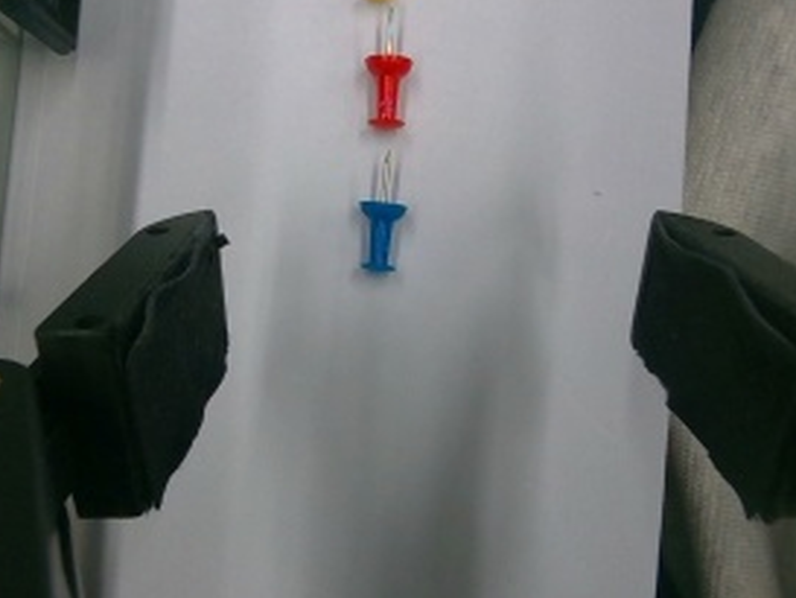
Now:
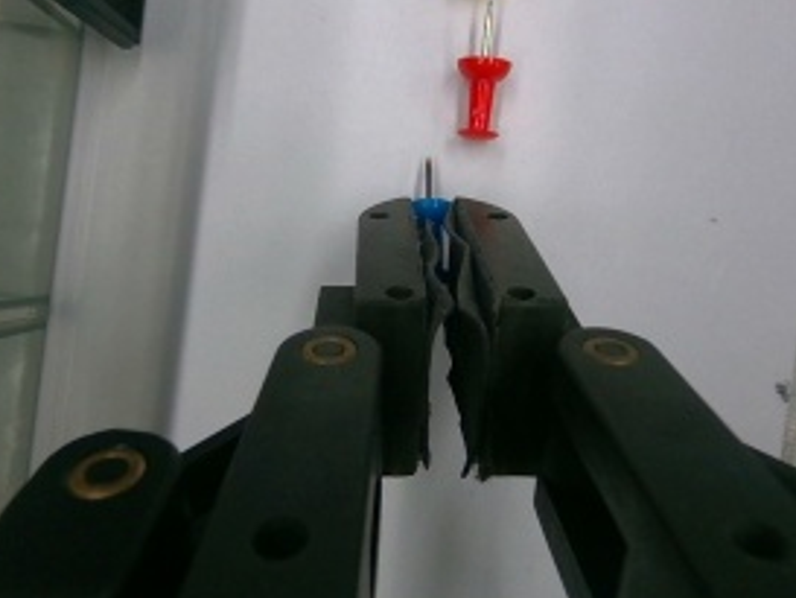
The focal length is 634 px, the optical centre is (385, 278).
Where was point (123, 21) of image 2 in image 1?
[60, 28]
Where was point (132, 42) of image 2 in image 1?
[69, 48]
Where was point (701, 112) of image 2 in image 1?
[579, 101]
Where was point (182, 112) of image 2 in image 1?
[117, 112]
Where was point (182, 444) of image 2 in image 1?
hidden
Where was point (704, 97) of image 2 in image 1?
[581, 88]
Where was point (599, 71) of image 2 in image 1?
[489, 68]
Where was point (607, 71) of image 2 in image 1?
[497, 67]
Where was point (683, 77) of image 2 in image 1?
[562, 71]
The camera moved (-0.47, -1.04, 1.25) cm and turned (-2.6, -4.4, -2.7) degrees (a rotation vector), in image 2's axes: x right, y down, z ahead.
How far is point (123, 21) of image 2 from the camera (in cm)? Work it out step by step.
In image 1: (60, 28)
Lens distortion: small
Corrected for the turn = (60, 28) rotated by (2.6, 4.4, 2.7) degrees = (126, -10)
Disparity in y = -10 - 21 = -31 px
Pixels from centre = -10 - 278 = -288 px
Depth = (focal length * move down - pixels from centre * move ahead) / disparity = (634 * (-1.04) - (-288) * 1.25) / (-31) = (-659.36 - (-360)) / (-31) = -299.36 / (-31) = 9.7 cm
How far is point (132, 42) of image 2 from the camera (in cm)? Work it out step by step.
In image 1: (69, 48)
Lens distortion: small
Corrected for the turn = (69, 48) rotated by (2.6, 4.4, 2.7) degrees = (134, 10)
Disparity in y = 10 - 42 = -32 px
Pixels from centre = 10 - 278 = -268 px
Depth = (focal length * move down - pixels from centre * move ahead) / disparity = (634 * (-1.04) - (-268) * 1.25) / (-32) = (-659.36 - (-335)) / (-32) = -324.36 / (-32) = 10.1 cm
